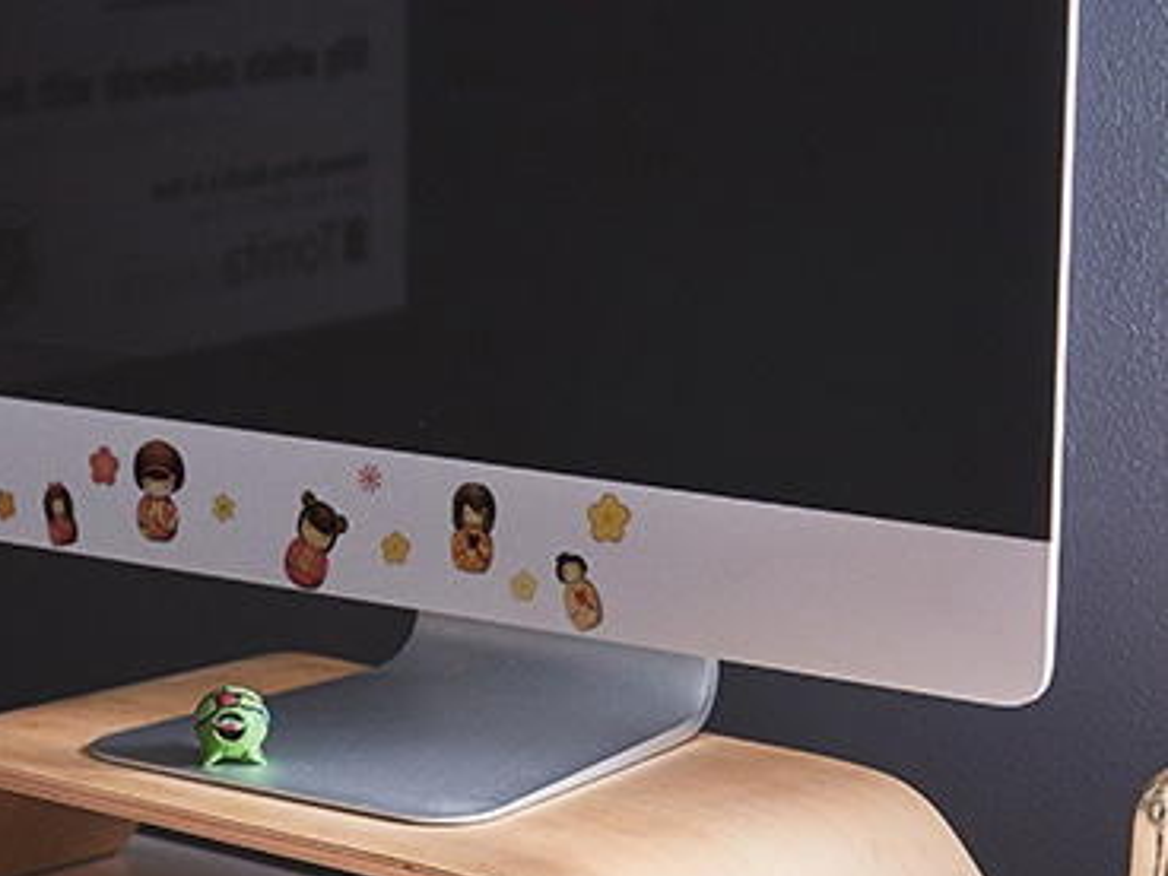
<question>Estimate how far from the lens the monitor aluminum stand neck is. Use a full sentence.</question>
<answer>From the lens, the monitor aluminum stand neck is about 6.7 feet away.</answer>
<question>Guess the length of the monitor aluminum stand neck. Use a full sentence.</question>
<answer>The object referred to as the monitor aluminum stand neck is roughly 0.8 feet long.</answer>
